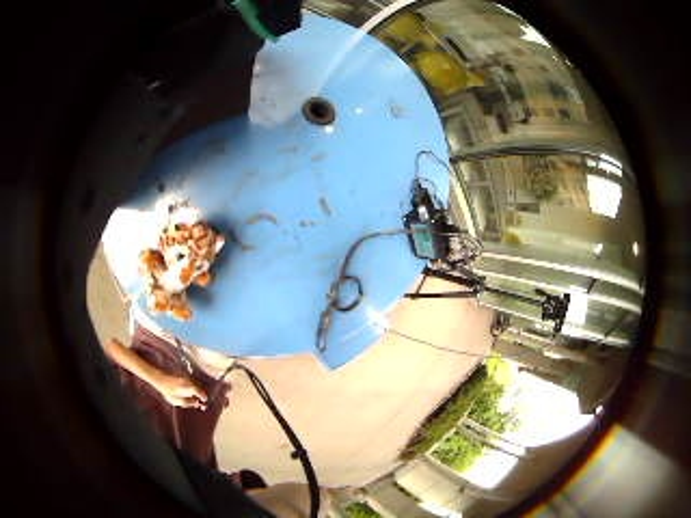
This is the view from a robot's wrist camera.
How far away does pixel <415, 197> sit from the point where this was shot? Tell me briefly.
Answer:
From the lens, pixel <415, 197> is about 42.4 cm away.
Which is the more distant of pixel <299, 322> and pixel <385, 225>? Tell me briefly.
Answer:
For pixel <299, 322> versus pixel <385, 225>, the deeper object is pixel <385, 225>.
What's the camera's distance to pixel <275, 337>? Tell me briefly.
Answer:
Pixel <275, 337> is at a depth of 29.3 cm.
